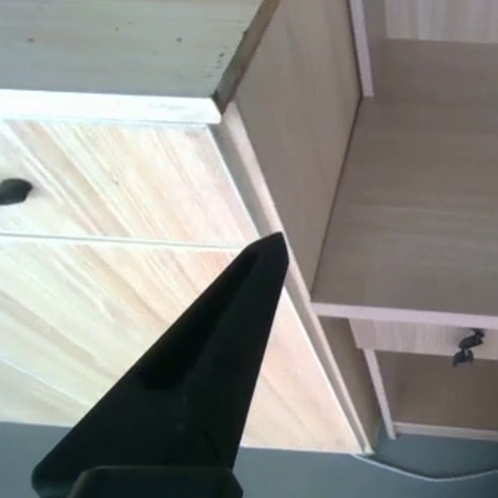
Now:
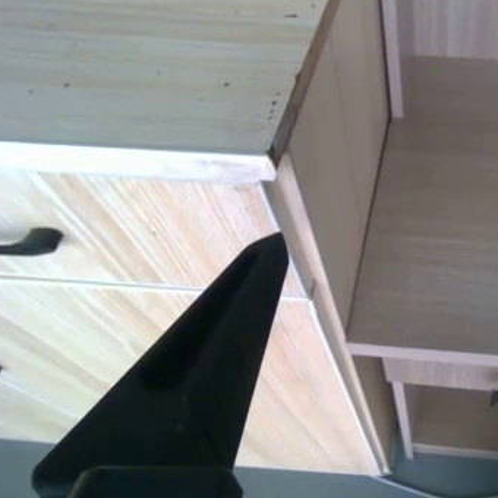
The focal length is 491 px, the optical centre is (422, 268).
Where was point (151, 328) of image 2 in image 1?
[124, 287]
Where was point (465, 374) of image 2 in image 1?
[429, 336]
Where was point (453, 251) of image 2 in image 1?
[417, 218]
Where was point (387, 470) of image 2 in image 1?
[369, 450]
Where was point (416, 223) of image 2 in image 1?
[383, 193]
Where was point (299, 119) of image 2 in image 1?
[247, 72]
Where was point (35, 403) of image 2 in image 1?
[21, 378]
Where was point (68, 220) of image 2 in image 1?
[36, 170]
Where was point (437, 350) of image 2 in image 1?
[397, 309]
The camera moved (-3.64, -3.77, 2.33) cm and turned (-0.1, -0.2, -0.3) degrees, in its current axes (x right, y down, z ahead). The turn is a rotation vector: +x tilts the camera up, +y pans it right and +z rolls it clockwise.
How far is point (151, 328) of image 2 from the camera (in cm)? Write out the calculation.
Match in image 1: (124, 287)
Lens distortion: small
Corrected for the turn = (124, 287) rotated by (0.1, 0.2, 0.3) degrees = (126, 285)
Shift in y = 285 - 328 = -43 px
Pixels from centre = 285 - 268 = 17 px
Depth = (focal length * move down - pixels from centre * move ahead) / shift = (491 * (-3.77) - 17 * 2.33) / (-43) = (-1851.07 - 39.61) / (-43) = -1890.68 / (-43) = 44.0 cm
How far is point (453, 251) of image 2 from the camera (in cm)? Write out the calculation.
Match in image 1: (417, 218)
Lens distortion: small
Corrected for the turn = (417, 218) rotated by (0.1, 0.2, 0.3) degrees = (419, 217)
Shift in x = 419 - 453 = -34 px
Pixels from centre = 419 - 422 = -3 px
Depth = (focal length * move right - pixels from centre * move ahead) / shift = (491 * (-3.64) - (-3) * 2.33) / (-34) = (-1787.24 - (-6.99)) / (-34) = -1780.25 / (-34) = 52.4 cm
